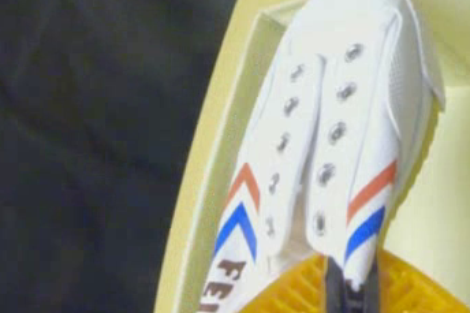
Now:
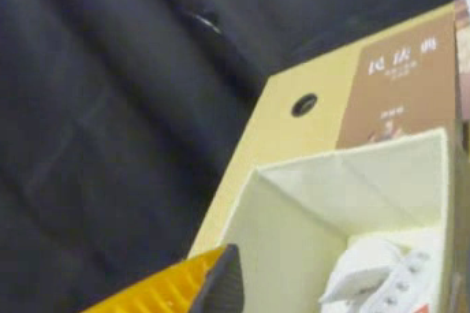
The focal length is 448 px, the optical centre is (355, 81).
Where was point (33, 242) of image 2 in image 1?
[28, 142]
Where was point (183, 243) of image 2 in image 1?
[190, 109]
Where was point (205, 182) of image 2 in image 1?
[211, 40]
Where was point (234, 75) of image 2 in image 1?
out of view
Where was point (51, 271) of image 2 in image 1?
[52, 170]
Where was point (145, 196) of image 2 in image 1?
[145, 64]
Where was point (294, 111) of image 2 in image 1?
out of view
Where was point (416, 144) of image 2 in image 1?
out of view
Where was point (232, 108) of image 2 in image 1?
out of view
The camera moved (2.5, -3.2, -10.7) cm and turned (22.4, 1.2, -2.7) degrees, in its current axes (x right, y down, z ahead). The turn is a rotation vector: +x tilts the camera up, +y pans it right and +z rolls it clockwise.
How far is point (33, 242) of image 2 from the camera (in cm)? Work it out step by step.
In image 1: (28, 142)
Lens distortion: too large to triangulate
Depth by eye ≈ 57.1 cm
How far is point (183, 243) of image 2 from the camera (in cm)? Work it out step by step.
In image 1: (190, 109)
Lens distortion: too large to triangulate
Depth by eye ≈ 80.8 cm
